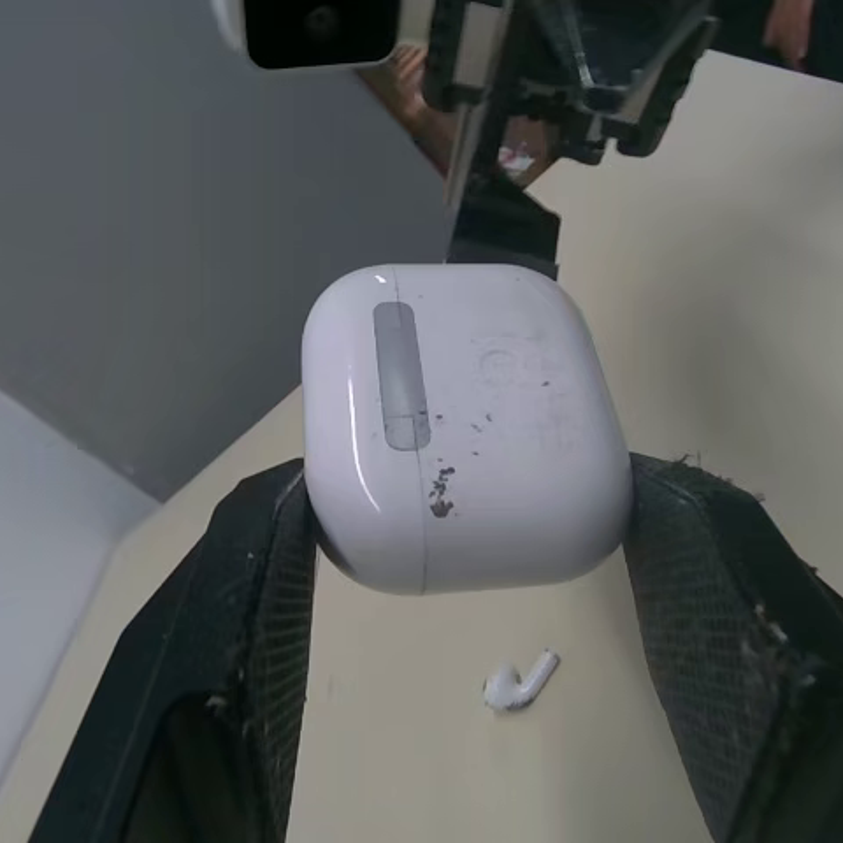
**Do you know how wide the small white glossy earbud case is in centimetres?**
4.1 centimetres

